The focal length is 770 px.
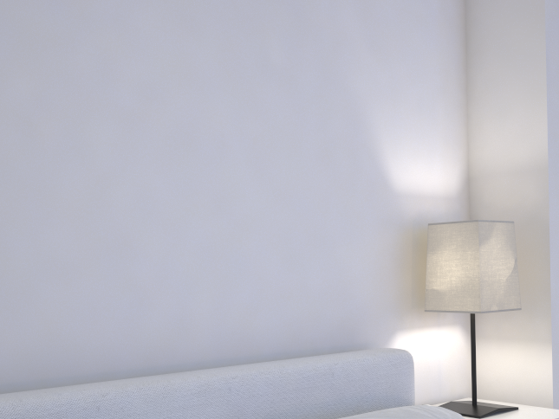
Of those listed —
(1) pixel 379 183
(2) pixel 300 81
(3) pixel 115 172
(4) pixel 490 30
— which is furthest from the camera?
(4) pixel 490 30

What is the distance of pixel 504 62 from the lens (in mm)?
2577

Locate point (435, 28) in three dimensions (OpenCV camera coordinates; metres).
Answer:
(0.52, -0.60, 2.60)

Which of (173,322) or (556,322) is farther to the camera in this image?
(556,322)

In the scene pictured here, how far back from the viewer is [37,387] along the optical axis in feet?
5.32

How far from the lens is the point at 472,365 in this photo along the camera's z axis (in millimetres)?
2330

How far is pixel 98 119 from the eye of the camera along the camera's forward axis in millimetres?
1773

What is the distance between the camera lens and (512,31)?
2.56m

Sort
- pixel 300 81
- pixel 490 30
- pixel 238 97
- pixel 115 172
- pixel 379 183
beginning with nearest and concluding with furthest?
pixel 115 172, pixel 238 97, pixel 300 81, pixel 379 183, pixel 490 30

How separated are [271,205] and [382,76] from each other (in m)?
0.62

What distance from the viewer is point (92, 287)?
1.73m

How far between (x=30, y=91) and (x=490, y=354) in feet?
5.57

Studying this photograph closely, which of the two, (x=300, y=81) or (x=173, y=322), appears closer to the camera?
(x=173, y=322)

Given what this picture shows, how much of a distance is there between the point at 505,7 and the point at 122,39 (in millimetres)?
1367

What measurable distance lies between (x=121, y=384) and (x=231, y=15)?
1.00m

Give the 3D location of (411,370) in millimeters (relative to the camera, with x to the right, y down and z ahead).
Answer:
(375, 459, 2149)

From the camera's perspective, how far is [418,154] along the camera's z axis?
2.50m

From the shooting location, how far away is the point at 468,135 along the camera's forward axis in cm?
267

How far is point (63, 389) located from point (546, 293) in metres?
1.56

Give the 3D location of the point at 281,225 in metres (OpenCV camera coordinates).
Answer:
(0.00, 0.04, 2.10)

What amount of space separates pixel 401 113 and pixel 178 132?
84 cm

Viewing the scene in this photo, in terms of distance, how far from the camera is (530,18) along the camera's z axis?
2513 mm

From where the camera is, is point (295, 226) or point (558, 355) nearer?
point (295, 226)
